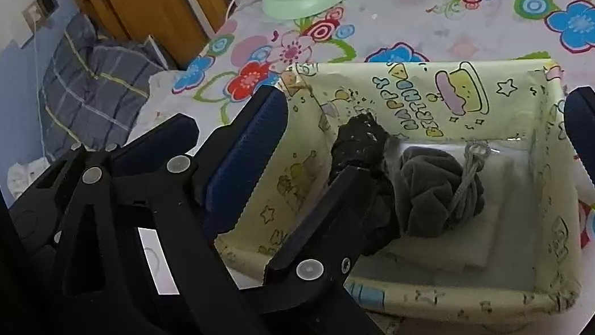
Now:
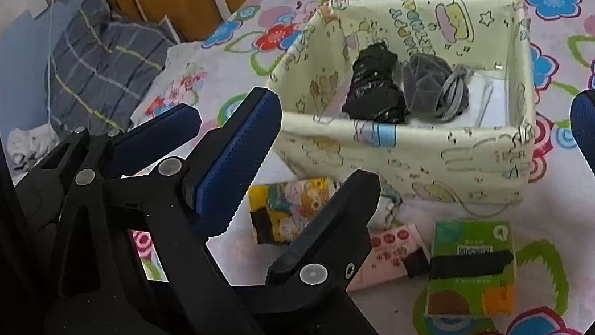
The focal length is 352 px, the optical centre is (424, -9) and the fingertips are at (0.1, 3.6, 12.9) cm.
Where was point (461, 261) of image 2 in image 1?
out of view
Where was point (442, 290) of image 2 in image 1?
out of view
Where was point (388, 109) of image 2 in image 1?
[377, 228]
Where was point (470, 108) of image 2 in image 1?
[486, 208]
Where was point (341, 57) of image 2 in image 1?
[318, 131]
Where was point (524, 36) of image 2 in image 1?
[563, 131]
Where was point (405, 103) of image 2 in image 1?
[398, 225]
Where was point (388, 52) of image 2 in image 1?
[376, 129]
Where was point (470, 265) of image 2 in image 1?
out of view
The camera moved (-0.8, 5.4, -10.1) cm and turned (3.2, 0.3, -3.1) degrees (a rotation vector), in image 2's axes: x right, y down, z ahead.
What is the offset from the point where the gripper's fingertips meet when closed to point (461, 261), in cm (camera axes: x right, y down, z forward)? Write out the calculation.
In image 1: out of view, so can't triangulate
Estimated depth ~ 17.9 cm
Right of the camera ~ 2.4 cm
Down from the camera ~ 17.6 cm
Offset = (right, down, depth) - fingertips = (2.4, 17.6, 17.9) - (0.1, 3.6, 12.9) = (2.3, 14.0, 5.0) cm
Between the fingers? no
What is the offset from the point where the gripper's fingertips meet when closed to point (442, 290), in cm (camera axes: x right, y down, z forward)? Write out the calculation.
In image 1: out of view, so can't triangulate
Estimated depth ~ 16.1 cm
Right of the camera ~ 1.1 cm
Down from the camera ~ 18.7 cm
Offset = (right, down, depth) - fingertips = (1.1, 18.7, 16.1) - (0.1, 3.6, 12.9) = (1.0, 15.1, 3.2) cm
Between the fingers? no
